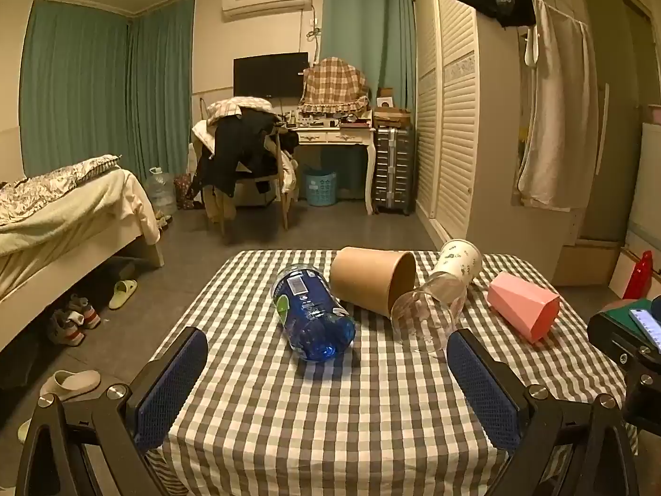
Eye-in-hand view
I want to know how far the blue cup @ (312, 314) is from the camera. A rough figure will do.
27cm
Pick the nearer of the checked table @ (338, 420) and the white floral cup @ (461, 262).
The checked table
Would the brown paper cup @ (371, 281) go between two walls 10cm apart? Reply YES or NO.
YES
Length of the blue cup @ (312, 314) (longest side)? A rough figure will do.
11cm
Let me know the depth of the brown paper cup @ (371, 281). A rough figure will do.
32cm
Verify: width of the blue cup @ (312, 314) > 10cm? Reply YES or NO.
NO
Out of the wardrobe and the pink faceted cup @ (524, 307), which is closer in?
The pink faceted cup
